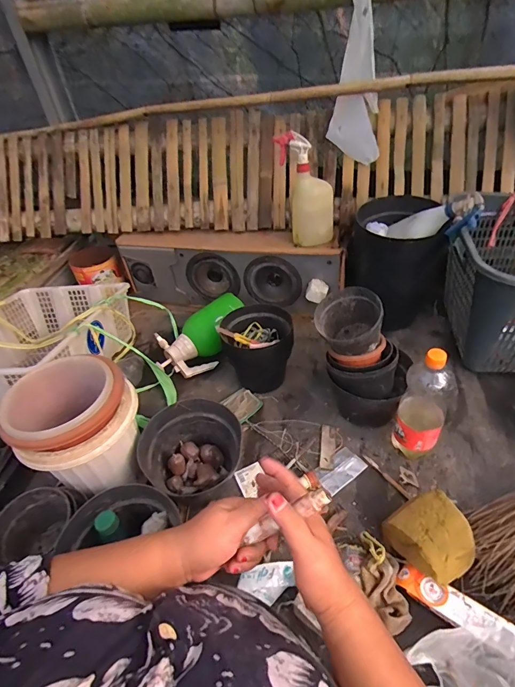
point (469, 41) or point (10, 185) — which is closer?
point (469, 41)

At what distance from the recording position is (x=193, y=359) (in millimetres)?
1001

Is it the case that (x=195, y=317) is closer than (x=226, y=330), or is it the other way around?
(x=226, y=330)

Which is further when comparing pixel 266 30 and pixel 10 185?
pixel 10 185

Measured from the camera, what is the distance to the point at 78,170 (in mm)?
1159

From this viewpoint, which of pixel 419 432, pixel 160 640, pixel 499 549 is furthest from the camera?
pixel 419 432

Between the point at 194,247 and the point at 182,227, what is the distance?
7.5 cm

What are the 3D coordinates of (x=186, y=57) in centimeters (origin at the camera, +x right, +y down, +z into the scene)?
(-22.5, -90.2, 117.1)

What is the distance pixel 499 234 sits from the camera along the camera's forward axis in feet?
3.230

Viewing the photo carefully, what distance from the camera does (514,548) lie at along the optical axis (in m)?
0.566

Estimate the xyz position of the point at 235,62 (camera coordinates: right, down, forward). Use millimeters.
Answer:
(-64, -811, 1071)

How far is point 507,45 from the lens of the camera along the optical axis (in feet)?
3.212

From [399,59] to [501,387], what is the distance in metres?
0.971

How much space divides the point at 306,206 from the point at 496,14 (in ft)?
2.276

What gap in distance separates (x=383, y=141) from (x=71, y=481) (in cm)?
111.2

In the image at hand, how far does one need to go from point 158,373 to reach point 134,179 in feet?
2.169

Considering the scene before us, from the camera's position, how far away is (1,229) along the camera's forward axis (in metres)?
1.115

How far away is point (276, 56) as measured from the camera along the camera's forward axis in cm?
104.5

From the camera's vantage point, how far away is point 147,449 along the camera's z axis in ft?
2.238

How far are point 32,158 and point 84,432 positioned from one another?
1.014 meters

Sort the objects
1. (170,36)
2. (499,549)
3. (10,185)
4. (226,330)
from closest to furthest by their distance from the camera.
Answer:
1. (499,549)
2. (226,330)
3. (170,36)
4. (10,185)

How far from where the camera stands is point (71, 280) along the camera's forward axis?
118.7cm

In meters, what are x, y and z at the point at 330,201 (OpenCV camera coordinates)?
(0.188, -0.366, 0.956)
